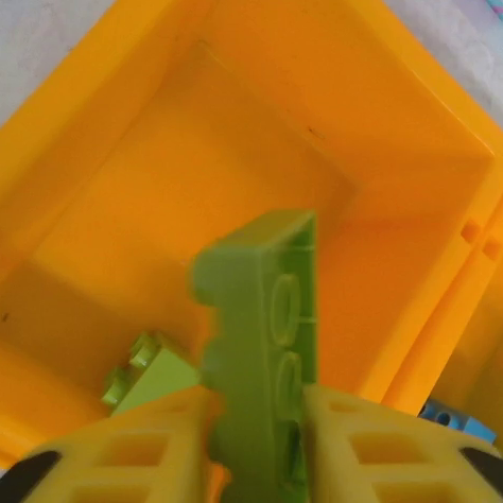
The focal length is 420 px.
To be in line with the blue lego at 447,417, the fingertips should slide 90 mm right.
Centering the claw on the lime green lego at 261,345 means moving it 0 mm right and 30 mm up.
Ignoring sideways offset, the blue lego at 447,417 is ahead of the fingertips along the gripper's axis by 72 mm.
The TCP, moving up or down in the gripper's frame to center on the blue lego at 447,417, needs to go 84 mm down.
